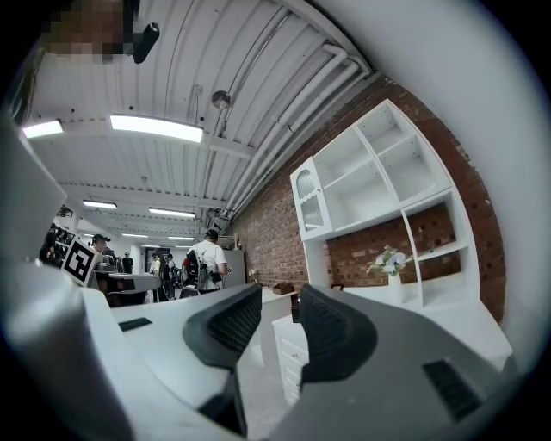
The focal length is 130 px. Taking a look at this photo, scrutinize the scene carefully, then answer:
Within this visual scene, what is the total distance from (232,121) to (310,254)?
1.874 meters

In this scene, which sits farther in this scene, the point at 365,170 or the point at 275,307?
the point at 275,307

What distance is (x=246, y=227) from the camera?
2.899m

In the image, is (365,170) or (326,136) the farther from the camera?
(326,136)

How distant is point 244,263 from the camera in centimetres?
276.4

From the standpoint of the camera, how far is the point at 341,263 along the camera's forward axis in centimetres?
102.3

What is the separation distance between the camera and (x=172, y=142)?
147.4 centimetres

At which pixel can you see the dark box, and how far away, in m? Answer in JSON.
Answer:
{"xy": [295, 310], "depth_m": 0.632}

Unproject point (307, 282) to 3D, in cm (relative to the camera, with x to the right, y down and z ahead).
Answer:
(31.9, 66.7, 130.8)

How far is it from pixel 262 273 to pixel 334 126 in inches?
92.23

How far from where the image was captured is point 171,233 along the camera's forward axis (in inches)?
156.50

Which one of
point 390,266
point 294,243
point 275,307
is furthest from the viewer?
point 294,243

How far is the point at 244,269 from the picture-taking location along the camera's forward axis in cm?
276.4

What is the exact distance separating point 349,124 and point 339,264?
4.388 feet

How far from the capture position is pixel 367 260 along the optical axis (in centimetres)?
84.6

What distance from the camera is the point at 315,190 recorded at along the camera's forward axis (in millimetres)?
935

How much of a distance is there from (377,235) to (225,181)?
277.0cm

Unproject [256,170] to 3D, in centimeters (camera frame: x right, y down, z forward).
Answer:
(-37.2, -83.0, 208.0)
